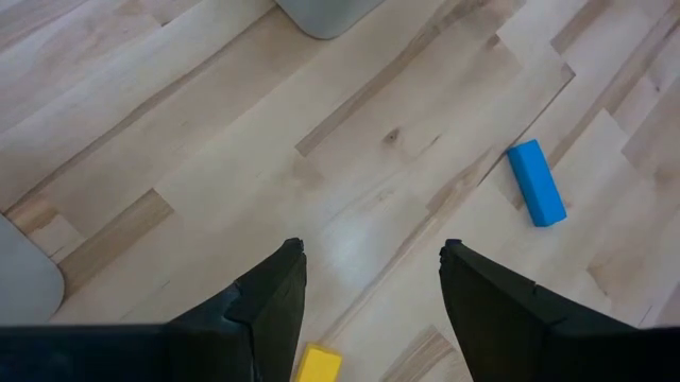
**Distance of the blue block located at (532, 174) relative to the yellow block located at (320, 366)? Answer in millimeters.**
About 236 mm, straight-line.

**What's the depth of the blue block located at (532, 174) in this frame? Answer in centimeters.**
29.9 cm.

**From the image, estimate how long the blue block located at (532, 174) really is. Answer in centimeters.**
I'd put the blue block located at (532, 174) at 7.3 cm.

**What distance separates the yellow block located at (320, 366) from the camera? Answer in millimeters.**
Roughly 238 mm from the viewpoint.

